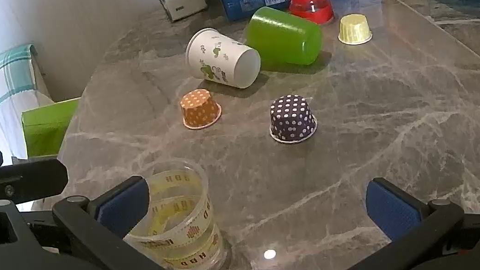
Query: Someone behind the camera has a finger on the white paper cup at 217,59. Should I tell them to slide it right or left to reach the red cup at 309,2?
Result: right
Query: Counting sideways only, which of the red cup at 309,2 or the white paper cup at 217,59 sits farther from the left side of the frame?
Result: the red cup
